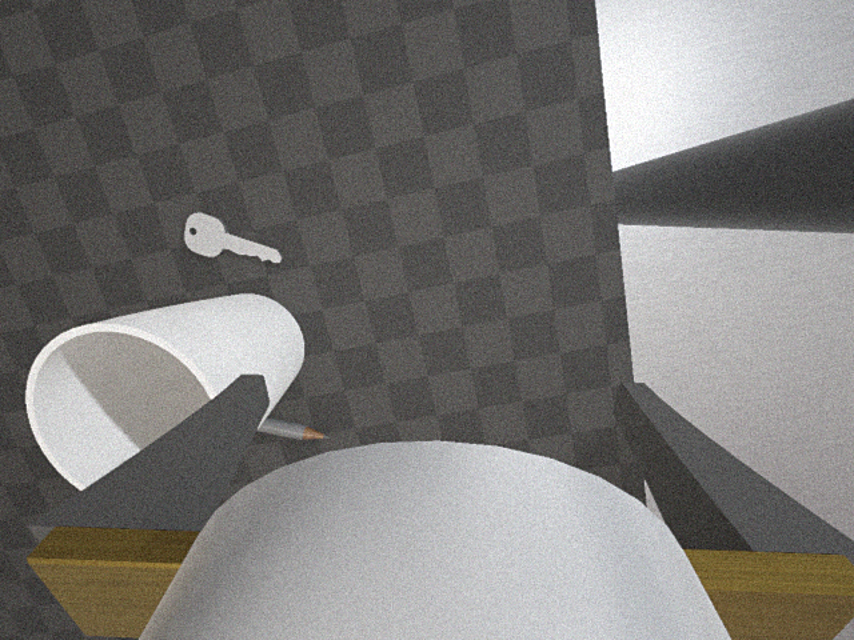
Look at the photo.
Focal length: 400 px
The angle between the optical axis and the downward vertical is 15 degrees.
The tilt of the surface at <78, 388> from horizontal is 87 degrees.
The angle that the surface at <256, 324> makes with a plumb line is 5 degrees.
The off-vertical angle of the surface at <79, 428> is 3 degrees.
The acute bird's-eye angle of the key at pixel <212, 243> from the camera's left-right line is 18 degrees.
